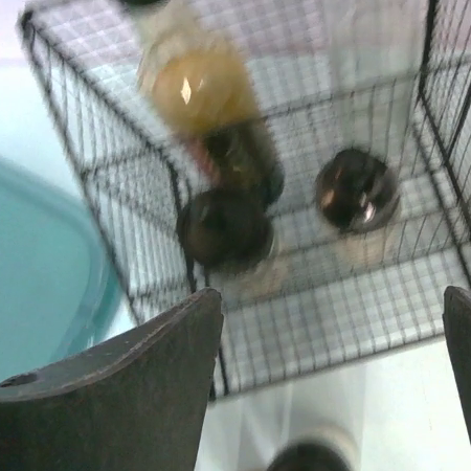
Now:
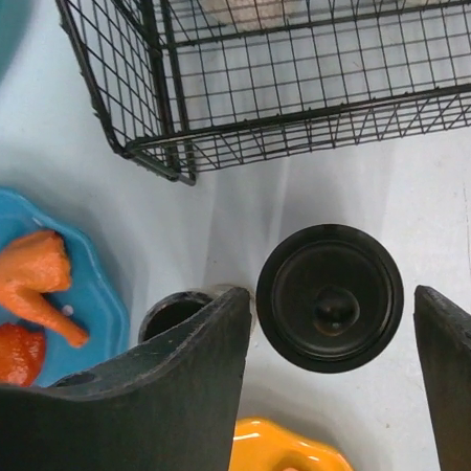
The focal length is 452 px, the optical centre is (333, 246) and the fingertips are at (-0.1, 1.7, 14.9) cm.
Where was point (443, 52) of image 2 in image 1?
[400, 294]
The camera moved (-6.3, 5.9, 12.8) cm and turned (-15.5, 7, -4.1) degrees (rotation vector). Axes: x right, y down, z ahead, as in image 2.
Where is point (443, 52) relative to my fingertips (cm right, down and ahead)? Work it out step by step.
Match in image 1: (400, 294)
Lens distortion: small
Without the rotation = (400, 294) rotated by (15.5, -7, 4.1) degrees = (345, 174)
Disparity in y = 174 - 52 = 122 px
Pixels from centre = 174 - 246 = -72 px
Depth = (focal length × move down - pixels from centre × move ahead) / disparity = (452 × 5.9 - (-72) × 12.8) / 122 = (2666.8 - (-921.6)) / 122 = 3588.4 / 122 = 29.4 cm
Right of the camera = (x - centre x) × depth / focal length = (443 - 333) × 29.4 / 452 = 7.2 cm
Down from the camera = (y - centre y) × depth / focal length = (52 - 246) × 29.4 / 452 = -12.6 cm
From the fingertips = (right, down, depth) - fingertips = (7.2, -12.6, 29.4) - (-0.1, 1.7, 14.9) = (7.3, -14.3, 14.5) cm
Is that point where the fingertips would close? no
